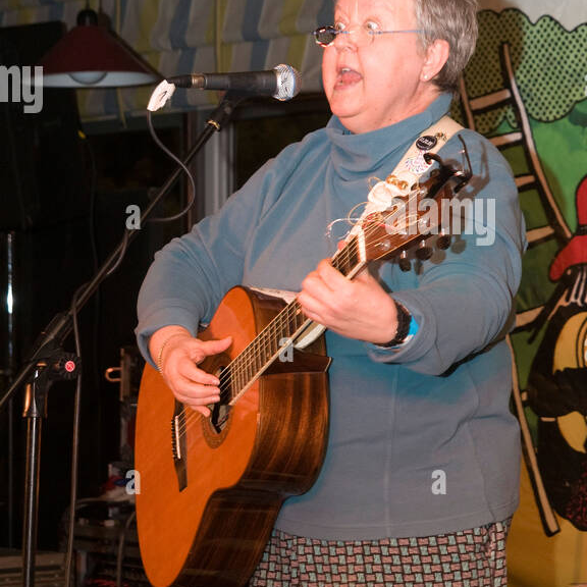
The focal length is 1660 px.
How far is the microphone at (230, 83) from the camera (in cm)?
285.7
